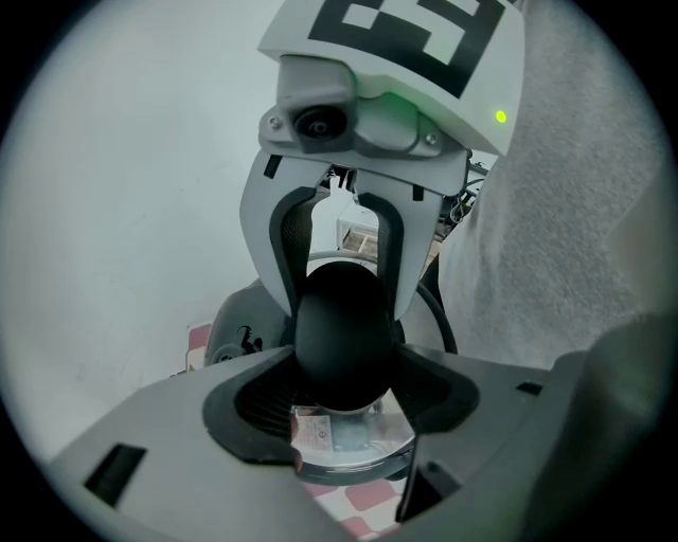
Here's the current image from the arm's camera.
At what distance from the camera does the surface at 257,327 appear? about 125 millimetres
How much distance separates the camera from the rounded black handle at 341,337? about 86 millimetres
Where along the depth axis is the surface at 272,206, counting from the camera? about 95 millimetres
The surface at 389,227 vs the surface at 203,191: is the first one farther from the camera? nope
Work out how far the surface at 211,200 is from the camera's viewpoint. about 328 millimetres
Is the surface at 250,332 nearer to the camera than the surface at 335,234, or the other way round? the surface at 250,332
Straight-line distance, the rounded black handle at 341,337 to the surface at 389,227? about 77 millimetres
